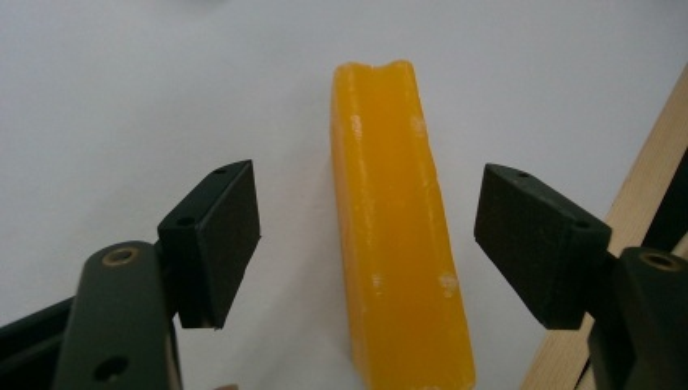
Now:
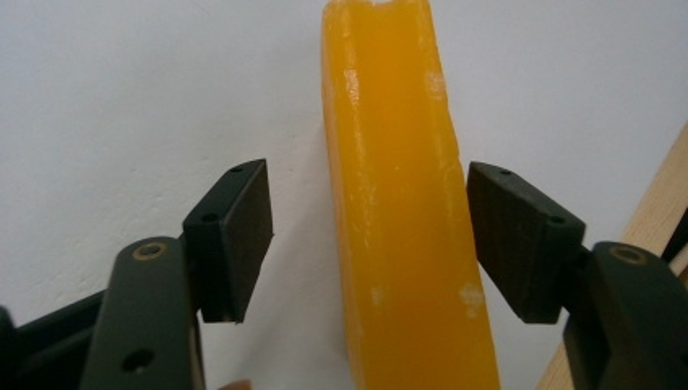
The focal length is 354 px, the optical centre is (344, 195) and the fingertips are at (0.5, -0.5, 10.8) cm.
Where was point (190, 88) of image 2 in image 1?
[216, 128]
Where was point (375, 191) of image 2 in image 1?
[374, 203]
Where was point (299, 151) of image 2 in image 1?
[310, 182]
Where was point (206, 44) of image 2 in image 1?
[231, 92]
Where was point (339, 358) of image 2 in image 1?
[344, 358]
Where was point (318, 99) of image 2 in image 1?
[327, 139]
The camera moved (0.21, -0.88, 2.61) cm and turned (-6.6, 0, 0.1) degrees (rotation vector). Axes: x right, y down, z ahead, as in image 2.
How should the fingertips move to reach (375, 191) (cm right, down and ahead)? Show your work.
Match in image 1: (374, 203)
Lens distortion: small
Corrected for the turn = (374, 203) rotated by (6.6, 0, -0.1) degrees = (374, 162)
Disparity in y = 162 - 191 = -29 px
Pixels from centre = 162 - 195 = -33 px
Depth = (focal length × move down - pixels from centre × move ahead) / disparity = (354 × (-0.88) - (-33) × 2.61) / (-29) = (-311.52 - (-86.13)) / (-29) = -225.39 / (-29) = 7.8 cm
Right of the camera = (x - centre x) × depth / focal length = (375 - 344) × 7.8 / 354 = 0.7 cm
Down from the camera = (y - centre y) × depth / focal length = (191 - 195) × 7.8 / 354 = -0.1 cm
Offset = (right, down, depth) - fingertips = (0.7, -0.1, 7.8) - (0.5, -0.5, 10.8) = (0.2, 0.4, -3.0) cm
Between the fingers? maybe
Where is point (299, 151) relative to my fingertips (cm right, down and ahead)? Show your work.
Match in image 1: (310, 182)
Lens distortion: small
Corrected for the turn = (310, 182) rotated by (6.6, 0, -0.1) degrees = (310, 141)
Disparity in x = 310 - 299 = 11 px
Pixels from centre = 310 - 344 = -34 px
Depth = (focal length × move right - pixels from centre × move ahead) / disparity = (354 × 0.21 - (-34) × 2.61) / 11 = (74.34 - (-88.74)) / 11 = 163.08 / 11 = 14.8 cm
Right of the camera = (x - centre x) × depth / focal length = (299 - 344) × 14.8 / 354 = -1.9 cm
Down from the camera = (y - centre y) × depth / focal length = (151 - 195) × 14.8 / 354 = -1.8 cm
Offset = (right, down, depth) - fingertips = (-1.9, -1.8, 14.8) - (0.5, -0.5, 10.8) = (-2.4, -1.3, 4.0) cm
Between the fingers? no
